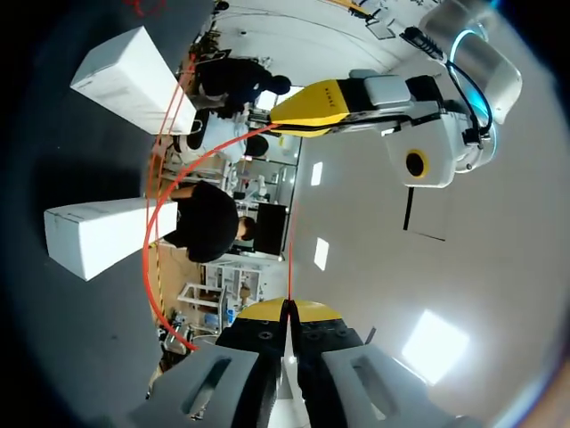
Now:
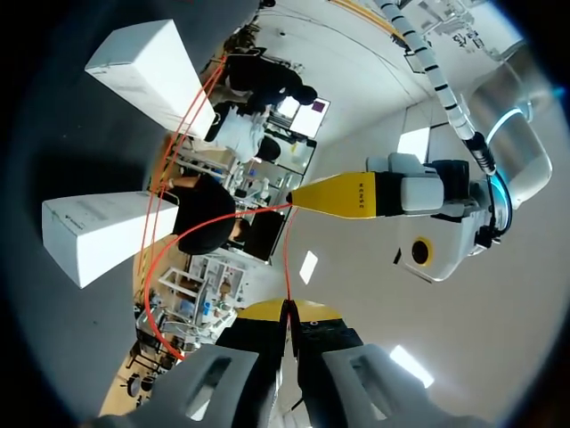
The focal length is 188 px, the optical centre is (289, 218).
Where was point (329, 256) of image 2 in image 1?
[339, 237]
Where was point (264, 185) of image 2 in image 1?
[260, 183]
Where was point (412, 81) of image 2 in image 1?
[381, 50]
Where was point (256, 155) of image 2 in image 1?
[245, 153]
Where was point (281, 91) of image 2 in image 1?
[255, 87]
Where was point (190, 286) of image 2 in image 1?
[209, 298]
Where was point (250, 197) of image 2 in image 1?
[249, 197]
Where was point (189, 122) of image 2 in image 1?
[172, 117]
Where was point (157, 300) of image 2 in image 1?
[180, 318]
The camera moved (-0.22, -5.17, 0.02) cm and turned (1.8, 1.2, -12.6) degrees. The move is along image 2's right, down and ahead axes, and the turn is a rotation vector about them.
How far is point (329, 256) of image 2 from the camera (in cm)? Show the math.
In image 1: (339, 237)
Lens distortion: small
Without the rotation = (339, 237) rotated by (-1.8, -1.2, 12.6) degrees = (329, 253)
Shift in y = 253 − 256 = -3 px, too small to triangulate
Estimated depth ≈ 328.6 cm
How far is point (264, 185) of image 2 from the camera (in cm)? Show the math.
In image 1: (260, 183)
Lens distortion: small
Without the rotation = (260, 183) rotated by (-1.8, -1.2, 12.6) degrees = (264, 183)
Shift in y = 183 − 185 = -2 px, too small to triangulate
Estimated depth ≈ 316.6 cm
